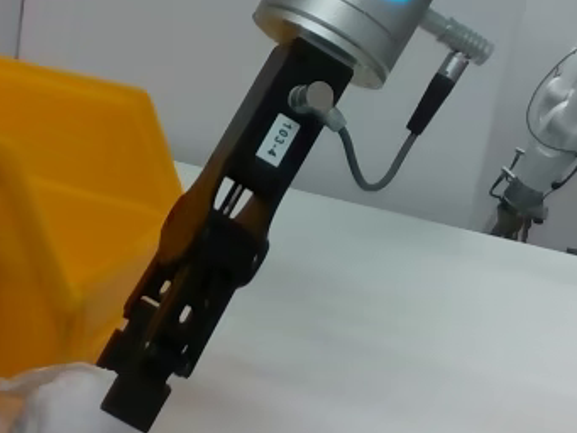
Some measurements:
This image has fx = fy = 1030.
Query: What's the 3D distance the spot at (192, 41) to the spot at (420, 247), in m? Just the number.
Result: 0.262
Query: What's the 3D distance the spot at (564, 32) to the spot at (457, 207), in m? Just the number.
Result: 1.679
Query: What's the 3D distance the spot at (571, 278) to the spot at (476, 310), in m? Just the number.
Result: 0.122
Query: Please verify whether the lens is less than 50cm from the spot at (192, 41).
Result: no
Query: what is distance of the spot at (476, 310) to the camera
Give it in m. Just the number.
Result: 0.653
